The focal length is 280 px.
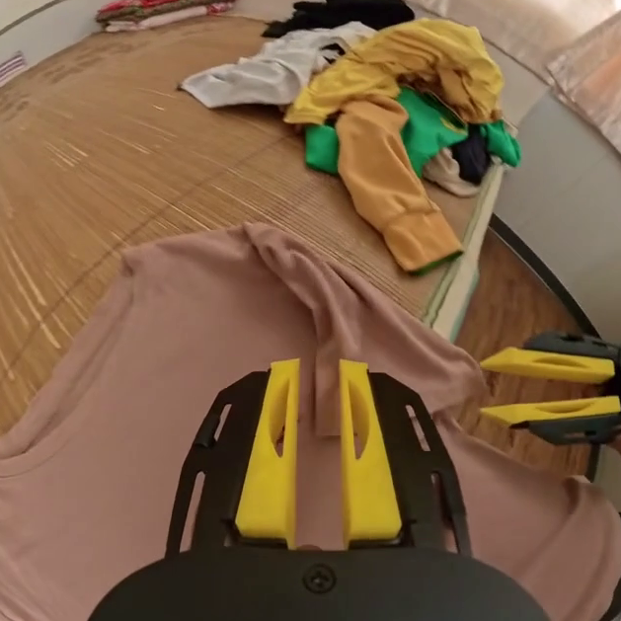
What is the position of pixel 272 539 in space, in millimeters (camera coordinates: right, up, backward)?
(-10, -55, -52)

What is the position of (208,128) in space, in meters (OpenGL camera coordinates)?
(-0.140, 0.255, -0.334)

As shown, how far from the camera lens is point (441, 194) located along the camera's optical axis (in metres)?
0.375

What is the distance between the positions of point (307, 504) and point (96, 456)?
152 millimetres

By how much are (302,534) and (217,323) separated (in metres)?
0.163

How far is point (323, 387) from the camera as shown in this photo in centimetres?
17.9

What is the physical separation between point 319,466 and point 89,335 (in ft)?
0.661

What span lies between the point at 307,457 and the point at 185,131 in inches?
16.39

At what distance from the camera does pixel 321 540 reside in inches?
5.55

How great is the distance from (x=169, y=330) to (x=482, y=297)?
122.3cm

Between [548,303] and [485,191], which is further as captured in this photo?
[548,303]

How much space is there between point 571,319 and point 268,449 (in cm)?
206.8

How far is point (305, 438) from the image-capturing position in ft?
0.571

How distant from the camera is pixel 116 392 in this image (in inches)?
6.49

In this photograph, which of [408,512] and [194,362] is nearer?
[408,512]

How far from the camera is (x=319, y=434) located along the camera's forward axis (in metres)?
0.170

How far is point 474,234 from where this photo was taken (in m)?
0.356

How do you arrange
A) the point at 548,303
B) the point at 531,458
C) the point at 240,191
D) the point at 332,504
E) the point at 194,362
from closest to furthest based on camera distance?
the point at 332,504 → the point at 194,362 → the point at 240,191 → the point at 531,458 → the point at 548,303

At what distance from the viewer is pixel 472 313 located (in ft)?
3.331

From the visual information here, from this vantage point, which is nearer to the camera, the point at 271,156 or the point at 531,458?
the point at 271,156

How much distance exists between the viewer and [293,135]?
13.95 inches

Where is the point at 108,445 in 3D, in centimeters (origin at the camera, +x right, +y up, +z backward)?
(-14.2, -8.5, -14.6)

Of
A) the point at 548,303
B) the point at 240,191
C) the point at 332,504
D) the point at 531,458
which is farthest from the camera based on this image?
the point at 548,303
